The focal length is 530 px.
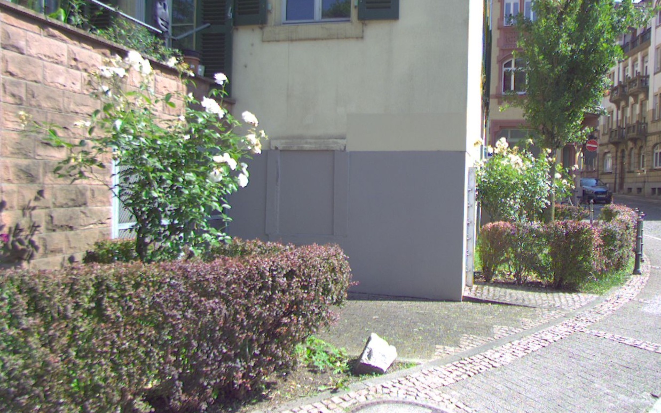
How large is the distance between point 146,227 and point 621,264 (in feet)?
23.0

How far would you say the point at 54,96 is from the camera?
4.18 m

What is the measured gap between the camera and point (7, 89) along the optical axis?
12.7ft

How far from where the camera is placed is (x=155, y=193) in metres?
3.33

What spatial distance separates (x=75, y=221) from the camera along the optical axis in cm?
446

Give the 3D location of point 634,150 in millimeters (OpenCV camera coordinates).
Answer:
(24723, -4340, 41332)

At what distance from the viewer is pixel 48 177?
13.8 feet

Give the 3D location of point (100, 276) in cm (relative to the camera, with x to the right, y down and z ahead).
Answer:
(-195, 57, 470)

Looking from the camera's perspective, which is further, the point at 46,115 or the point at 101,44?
the point at 101,44

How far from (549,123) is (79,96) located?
394 inches

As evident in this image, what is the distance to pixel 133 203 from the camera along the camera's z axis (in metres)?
3.31

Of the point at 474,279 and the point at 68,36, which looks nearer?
the point at 68,36

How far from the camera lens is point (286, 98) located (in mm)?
6734

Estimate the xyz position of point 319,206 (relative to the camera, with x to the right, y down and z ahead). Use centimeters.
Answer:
(-13, 0, 665)

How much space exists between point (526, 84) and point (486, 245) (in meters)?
5.88

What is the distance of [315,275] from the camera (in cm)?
666

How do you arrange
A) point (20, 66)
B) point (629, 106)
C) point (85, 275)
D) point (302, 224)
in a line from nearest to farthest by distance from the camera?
point (20, 66), point (85, 275), point (302, 224), point (629, 106)

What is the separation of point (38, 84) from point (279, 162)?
3.10 metres

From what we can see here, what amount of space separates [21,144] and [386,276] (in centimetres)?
398

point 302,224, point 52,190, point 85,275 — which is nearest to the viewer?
point 52,190

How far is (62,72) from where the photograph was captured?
4285 mm

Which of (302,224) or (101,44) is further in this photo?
(302,224)

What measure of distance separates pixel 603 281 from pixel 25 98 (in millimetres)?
6994
